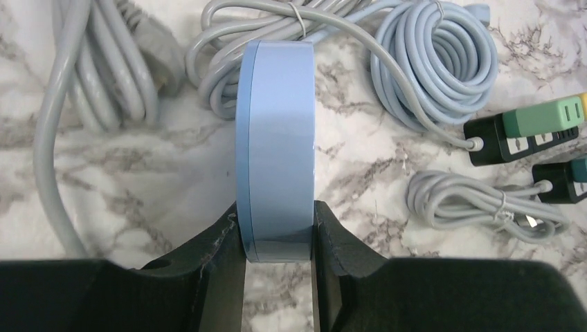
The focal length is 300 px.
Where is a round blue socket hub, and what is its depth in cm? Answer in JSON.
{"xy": [275, 105], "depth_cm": 10.6}
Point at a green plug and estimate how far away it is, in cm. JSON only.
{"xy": [551, 117], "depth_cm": 25.3}
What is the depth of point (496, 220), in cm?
27.0
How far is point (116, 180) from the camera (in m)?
0.17
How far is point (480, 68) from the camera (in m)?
0.25
